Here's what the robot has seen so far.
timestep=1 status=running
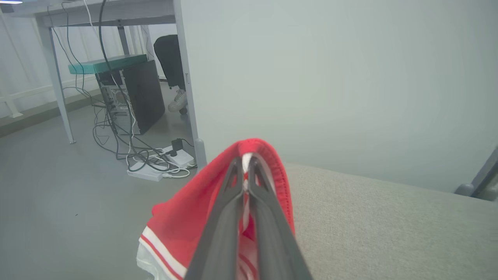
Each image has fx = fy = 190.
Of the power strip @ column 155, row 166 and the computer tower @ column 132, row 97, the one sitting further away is the computer tower.
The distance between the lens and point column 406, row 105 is 0.527 metres.
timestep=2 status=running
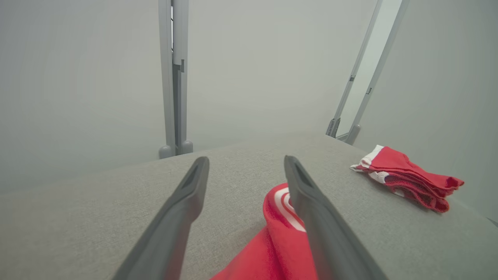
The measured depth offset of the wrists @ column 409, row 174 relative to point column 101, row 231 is 0.118 metres.
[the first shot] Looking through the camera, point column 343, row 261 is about 0.241 metres away.
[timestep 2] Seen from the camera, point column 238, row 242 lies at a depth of 0.204 metres.
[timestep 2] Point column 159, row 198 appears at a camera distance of 0.249 metres.
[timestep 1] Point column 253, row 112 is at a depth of 0.689 metres.
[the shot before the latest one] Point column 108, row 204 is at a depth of 0.840 metres.
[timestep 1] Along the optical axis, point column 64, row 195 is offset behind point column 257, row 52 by 0.298 metres.
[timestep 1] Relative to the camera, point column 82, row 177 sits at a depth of 1.003 metres.
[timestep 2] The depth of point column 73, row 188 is 0.252 metres.
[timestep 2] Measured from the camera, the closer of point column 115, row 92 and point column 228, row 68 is point column 115, row 92.
